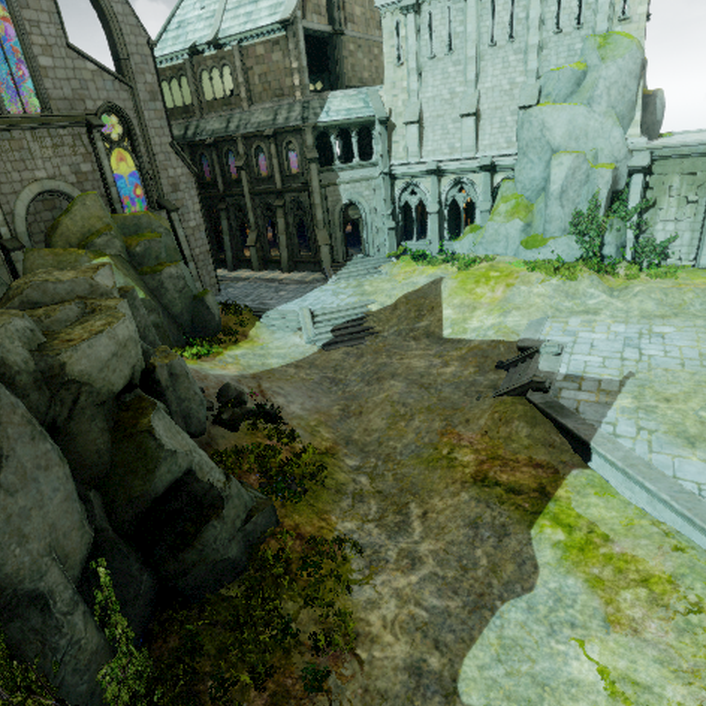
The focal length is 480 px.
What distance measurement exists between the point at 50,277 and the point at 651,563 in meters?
15.6

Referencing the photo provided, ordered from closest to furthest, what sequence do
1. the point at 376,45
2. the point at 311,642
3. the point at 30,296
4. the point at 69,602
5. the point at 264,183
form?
the point at 69,602 → the point at 311,642 → the point at 30,296 → the point at 264,183 → the point at 376,45

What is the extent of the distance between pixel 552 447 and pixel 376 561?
21.4 ft

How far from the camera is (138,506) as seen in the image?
966cm

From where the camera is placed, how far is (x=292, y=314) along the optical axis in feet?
85.5

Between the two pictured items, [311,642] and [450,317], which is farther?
[450,317]

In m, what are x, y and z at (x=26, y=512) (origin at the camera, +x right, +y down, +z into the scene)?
(-5.12, 2.50, 7.20)

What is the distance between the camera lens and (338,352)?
23448 millimetres

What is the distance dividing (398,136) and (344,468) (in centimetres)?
2294

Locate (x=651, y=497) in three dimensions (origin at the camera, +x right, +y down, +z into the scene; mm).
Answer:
(7303, 3567, 12056)

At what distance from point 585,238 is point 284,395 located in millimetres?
17978

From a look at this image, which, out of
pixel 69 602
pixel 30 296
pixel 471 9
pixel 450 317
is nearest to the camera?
pixel 69 602

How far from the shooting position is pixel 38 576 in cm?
727

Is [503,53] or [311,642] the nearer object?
[311,642]

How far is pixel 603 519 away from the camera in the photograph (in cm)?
1215

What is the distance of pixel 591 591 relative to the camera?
420 inches

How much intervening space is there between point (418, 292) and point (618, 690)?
776 inches

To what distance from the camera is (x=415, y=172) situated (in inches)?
1205

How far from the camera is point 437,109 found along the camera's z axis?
94.8 ft

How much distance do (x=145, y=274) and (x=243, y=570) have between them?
15223 millimetres

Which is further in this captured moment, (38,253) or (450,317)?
(450,317)

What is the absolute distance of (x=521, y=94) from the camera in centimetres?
2638

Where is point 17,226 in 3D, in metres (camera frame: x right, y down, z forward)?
(-14.47, -5.41, 20.03)
